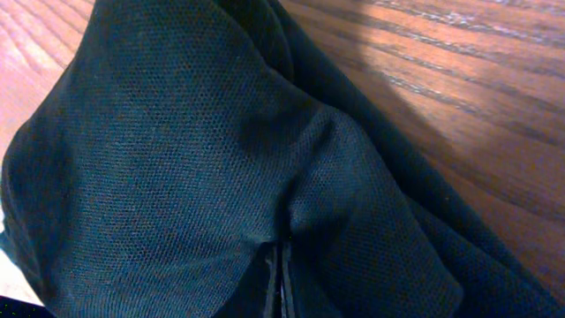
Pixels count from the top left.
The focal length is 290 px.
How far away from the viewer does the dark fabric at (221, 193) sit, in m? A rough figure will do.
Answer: Roughly 0.08 metres.
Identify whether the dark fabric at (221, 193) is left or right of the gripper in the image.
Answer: Left.
